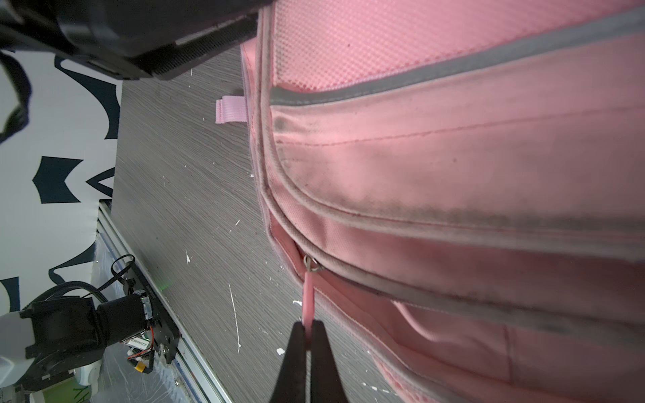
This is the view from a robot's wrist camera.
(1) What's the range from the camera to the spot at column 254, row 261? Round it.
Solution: 10 in.
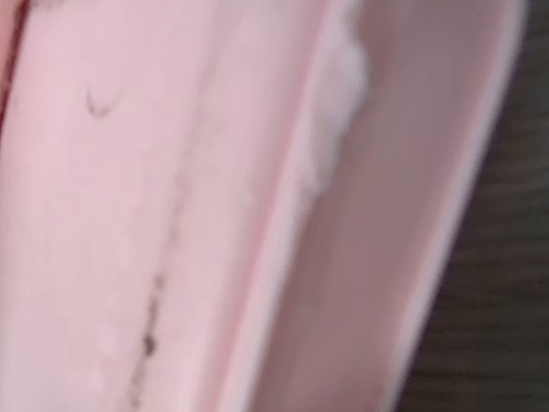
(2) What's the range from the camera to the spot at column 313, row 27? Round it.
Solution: 2 in.
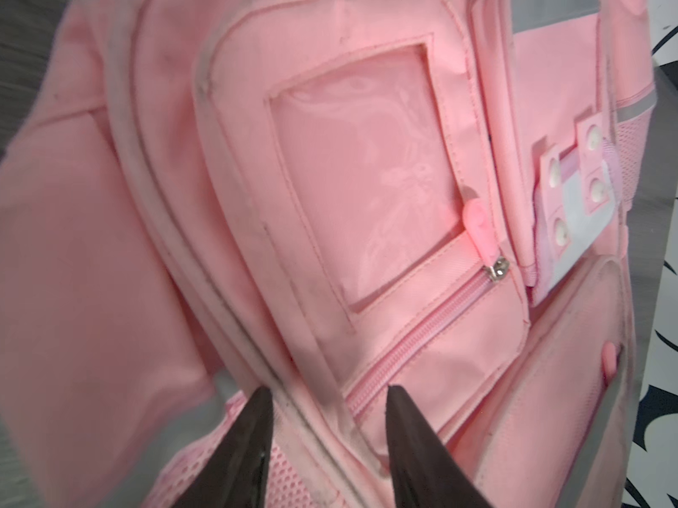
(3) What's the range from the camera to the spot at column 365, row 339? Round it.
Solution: 4 in.
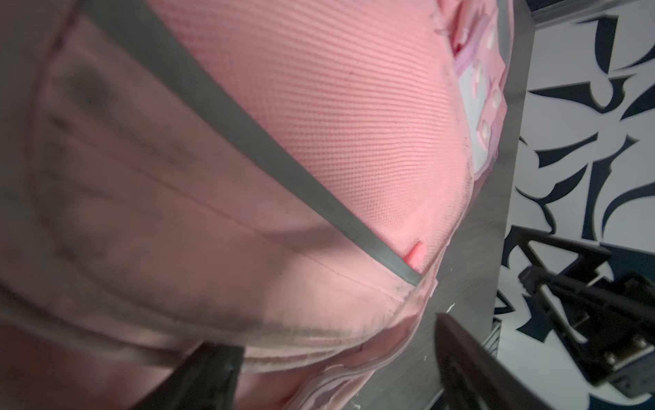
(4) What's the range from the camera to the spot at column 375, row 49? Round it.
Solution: 3 in.
